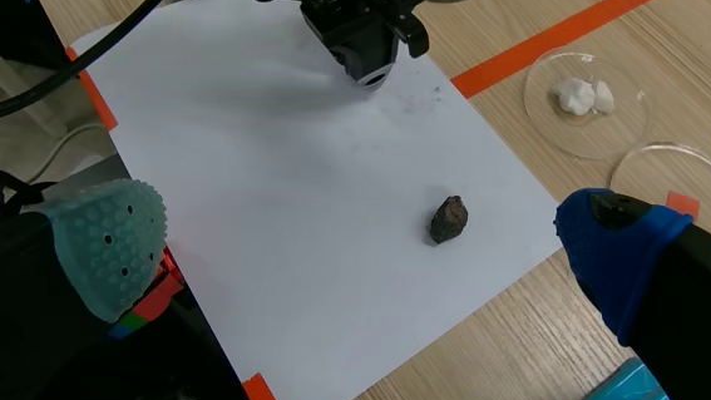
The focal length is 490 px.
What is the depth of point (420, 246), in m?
0.29
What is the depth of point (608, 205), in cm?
9.5
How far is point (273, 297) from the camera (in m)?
0.27
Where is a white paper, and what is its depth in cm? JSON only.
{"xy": [302, 182], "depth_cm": 30.6}
